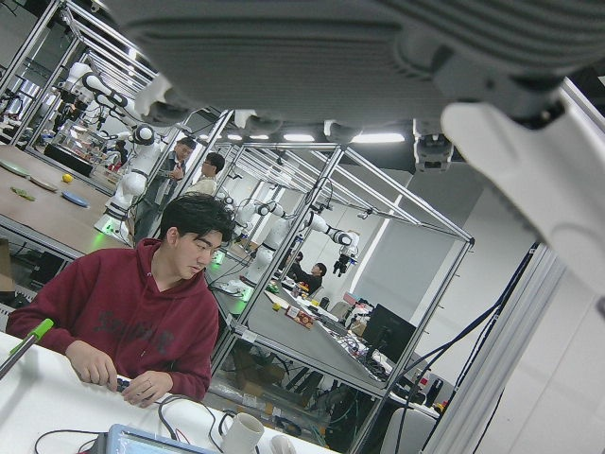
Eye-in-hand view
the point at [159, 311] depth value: 140.0 cm
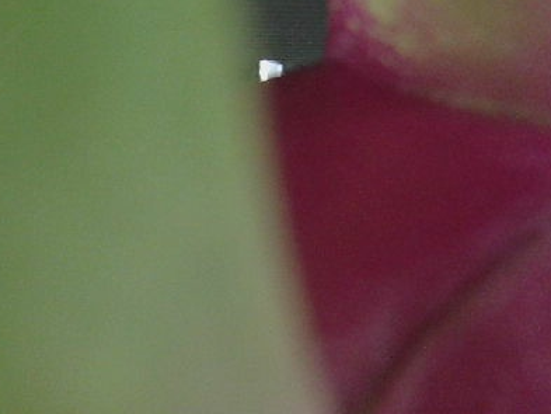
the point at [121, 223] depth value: 9.2 cm
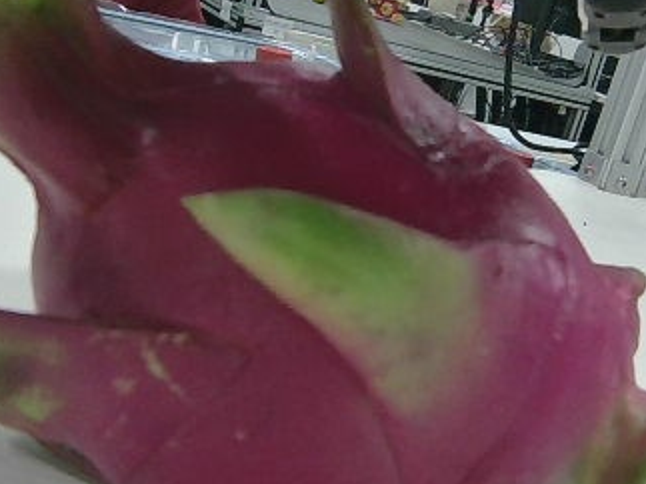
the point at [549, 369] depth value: 14.3 cm
